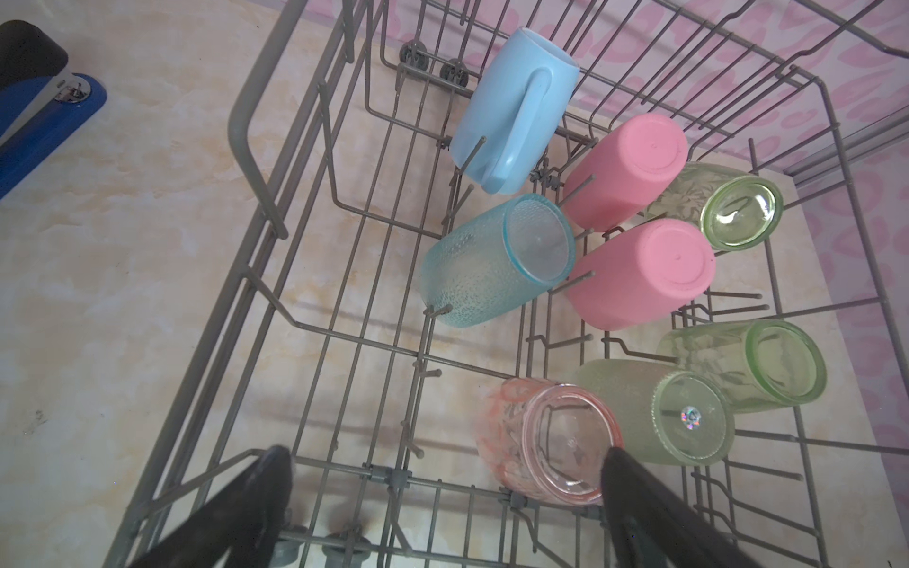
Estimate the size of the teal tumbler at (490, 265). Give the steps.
Real size ~ 12.5 cm
Endpoints: (424, 302), (567, 223)
Apparent size = sqrt((567 - 424)**2 + (302 - 223)**2) = 163 px
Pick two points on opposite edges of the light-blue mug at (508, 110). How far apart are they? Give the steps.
Real size ~ 7.4 cm
Endpoints: (474, 92), (552, 135)
Apparent size = sqrt((552 - 474)**2 + (135 - 92)**2) = 89 px
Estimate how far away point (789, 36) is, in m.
0.406
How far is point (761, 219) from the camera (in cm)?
28.5
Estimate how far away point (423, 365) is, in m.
0.299
